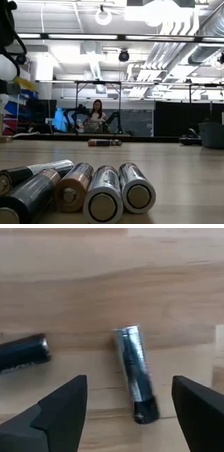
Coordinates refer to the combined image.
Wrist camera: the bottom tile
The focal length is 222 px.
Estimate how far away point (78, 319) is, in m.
0.111
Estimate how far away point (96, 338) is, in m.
0.113
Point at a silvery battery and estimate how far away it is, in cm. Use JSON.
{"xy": [136, 371], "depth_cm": 10.7}
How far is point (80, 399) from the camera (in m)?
0.089
